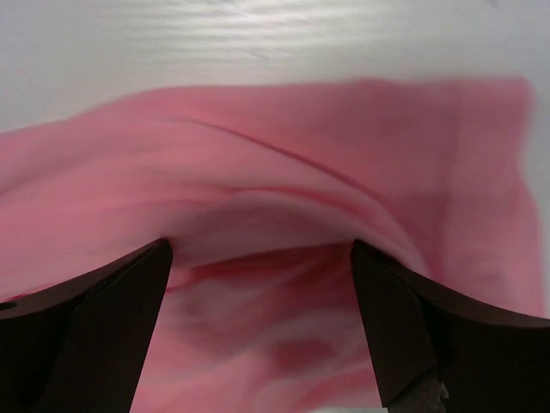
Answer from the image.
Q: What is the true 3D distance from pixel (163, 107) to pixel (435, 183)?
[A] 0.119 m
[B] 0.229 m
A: A
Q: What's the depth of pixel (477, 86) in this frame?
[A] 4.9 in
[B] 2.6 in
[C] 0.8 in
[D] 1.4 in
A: A
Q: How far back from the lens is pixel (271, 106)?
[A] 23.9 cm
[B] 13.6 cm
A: B
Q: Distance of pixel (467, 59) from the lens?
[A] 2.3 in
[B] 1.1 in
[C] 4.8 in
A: C
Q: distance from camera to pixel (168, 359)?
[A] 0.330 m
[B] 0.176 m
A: B
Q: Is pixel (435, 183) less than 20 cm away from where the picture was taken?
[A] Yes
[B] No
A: A
